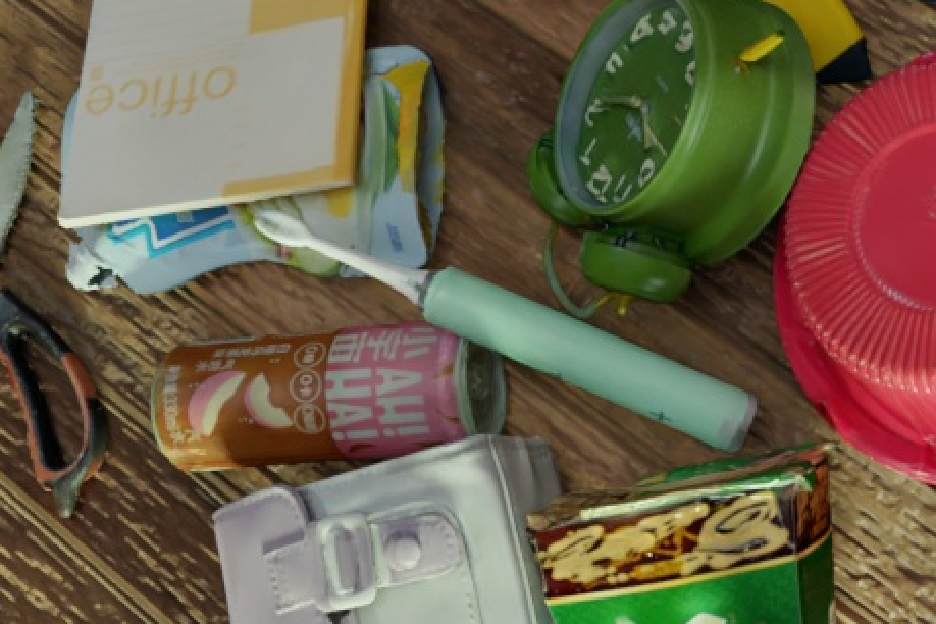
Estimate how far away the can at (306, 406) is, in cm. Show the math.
Edges: (150, 417), (507, 379)
Physical size parallel to the image plane: about 15.6 cm
Apparent size = sqrt((507 - 150)^2 + (417 - 379)^2) = 359 px
Focal length: about 1870 px
Depth = focal length * physical size / apparent size = 1870 * 15.6 / 359 = 81.3 cm
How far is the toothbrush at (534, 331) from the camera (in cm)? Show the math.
Edges: (252, 214), (749, 429)
Physical size parallel to the image plane: about 22.5 cm
Apparent size = sqrt((749 - 252)^2 + (429 - 214)^2) = 542 px
Depth = focal length * physical size / apparent size = 1870 * 22.5 / 542 = 77.6 cm
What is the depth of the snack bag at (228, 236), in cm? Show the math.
Edges: (75, 231), (444, 197)
Physical size parallel to the image plane: about 17.2 cm
Apparent size = sqrt((444 - 75)^2 + (231 - 197)^2) = 371 px
Depth = focal length * physical size / apparent size = 1870 * 17.2 / 371 = 86.7 cm
